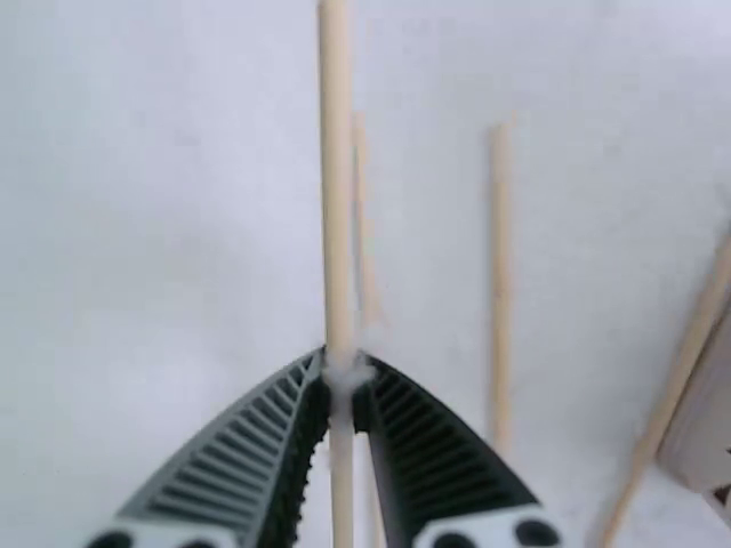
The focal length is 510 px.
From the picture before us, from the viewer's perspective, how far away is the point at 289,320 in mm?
198

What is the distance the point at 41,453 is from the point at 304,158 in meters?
0.165

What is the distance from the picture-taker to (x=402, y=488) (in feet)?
0.301

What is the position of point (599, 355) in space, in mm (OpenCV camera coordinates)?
(87, 30, 193)

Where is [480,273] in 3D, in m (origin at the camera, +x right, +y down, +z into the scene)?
(0.042, 0.000, 0.189)

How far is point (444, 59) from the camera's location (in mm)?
176

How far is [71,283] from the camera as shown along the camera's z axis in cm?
20.0

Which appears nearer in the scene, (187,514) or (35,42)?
(187,514)

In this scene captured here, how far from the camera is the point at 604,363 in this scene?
0.633 ft

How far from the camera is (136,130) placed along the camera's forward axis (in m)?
0.187

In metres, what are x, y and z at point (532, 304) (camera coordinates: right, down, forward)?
(0.061, 0.011, 0.191)

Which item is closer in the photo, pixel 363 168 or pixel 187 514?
pixel 187 514

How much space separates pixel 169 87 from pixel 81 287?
8.4cm

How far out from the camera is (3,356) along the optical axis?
208mm

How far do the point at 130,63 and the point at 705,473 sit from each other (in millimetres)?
252

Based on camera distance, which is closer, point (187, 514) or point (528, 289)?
point (187, 514)

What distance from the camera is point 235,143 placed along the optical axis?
186mm

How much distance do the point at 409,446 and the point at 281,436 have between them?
0.025m

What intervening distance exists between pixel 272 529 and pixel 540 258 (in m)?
0.139

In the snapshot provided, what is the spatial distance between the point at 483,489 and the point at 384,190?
0.393 ft

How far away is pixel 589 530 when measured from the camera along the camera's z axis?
0.675 ft
